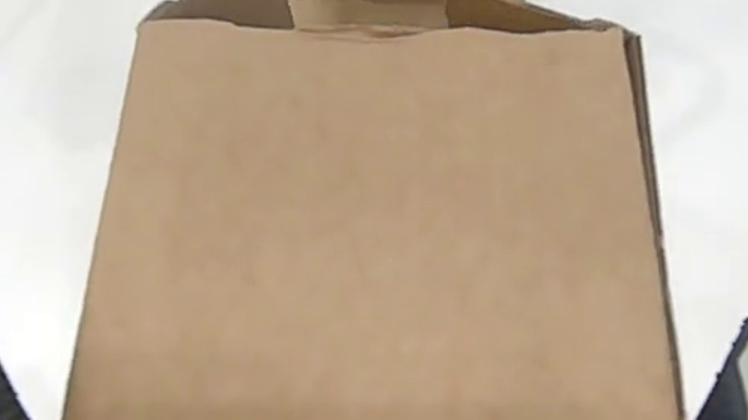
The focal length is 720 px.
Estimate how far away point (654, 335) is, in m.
0.096
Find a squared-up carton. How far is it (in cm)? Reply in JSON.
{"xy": [374, 268], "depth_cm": 10.0}
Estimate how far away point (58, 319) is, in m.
0.185
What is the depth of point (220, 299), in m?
0.099
